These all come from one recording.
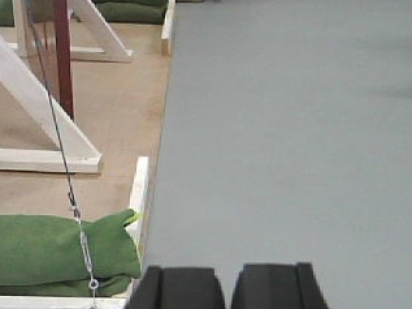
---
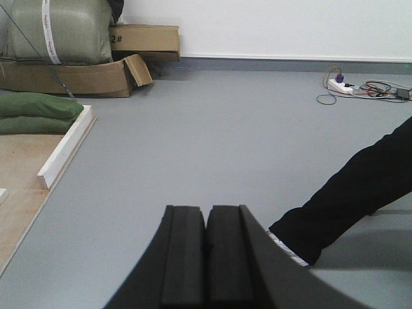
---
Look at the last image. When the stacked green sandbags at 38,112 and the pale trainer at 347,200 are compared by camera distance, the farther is the stacked green sandbags.
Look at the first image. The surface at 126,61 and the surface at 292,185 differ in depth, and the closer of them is the surface at 292,185.
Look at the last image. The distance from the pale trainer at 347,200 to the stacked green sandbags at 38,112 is 5 ft.
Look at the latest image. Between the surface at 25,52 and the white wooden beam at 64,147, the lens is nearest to the white wooden beam at 64,147.
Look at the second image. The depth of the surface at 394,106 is 7 ft.
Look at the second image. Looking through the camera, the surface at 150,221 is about 4 ft away.
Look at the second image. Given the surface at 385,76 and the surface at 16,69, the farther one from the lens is the surface at 385,76.
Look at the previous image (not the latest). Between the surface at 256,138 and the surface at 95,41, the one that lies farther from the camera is the surface at 95,41.
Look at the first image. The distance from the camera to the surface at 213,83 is 9 ft.
